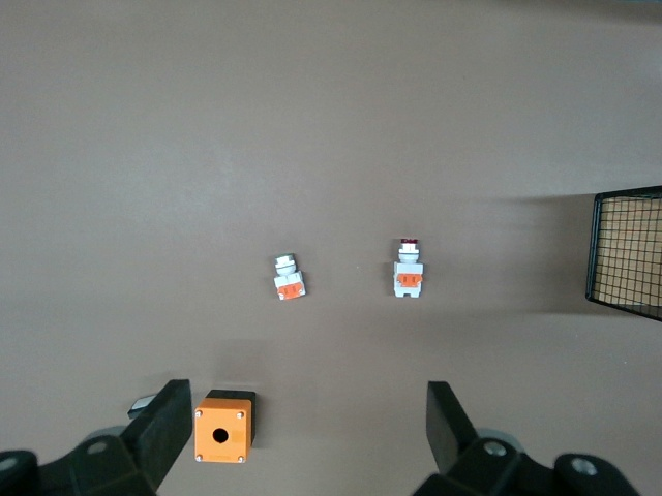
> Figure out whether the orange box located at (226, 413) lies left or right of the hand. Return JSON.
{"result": "left"}
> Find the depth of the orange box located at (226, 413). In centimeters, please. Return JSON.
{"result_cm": 55.1}
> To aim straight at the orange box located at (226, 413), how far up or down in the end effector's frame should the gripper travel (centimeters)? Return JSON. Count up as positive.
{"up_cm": -19.4}
